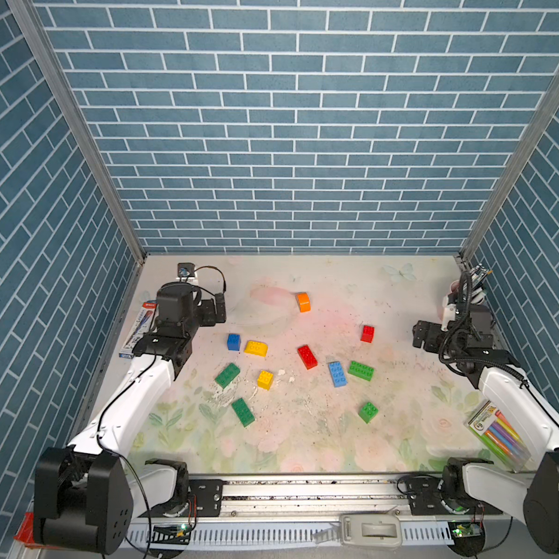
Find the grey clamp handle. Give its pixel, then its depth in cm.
(353, 530), 69.4 cm
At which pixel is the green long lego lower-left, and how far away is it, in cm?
(240, 407), 87.3 cm
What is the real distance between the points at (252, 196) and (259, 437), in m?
0.700
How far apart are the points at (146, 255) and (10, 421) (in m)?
0.684
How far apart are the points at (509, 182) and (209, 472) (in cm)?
114.5
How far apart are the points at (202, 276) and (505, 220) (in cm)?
99.0
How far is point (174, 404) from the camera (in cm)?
89.4
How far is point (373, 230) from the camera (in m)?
1.190
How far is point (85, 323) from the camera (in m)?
0.947
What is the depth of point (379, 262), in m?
1.222
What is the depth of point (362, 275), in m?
1.186
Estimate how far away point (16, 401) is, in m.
0.705
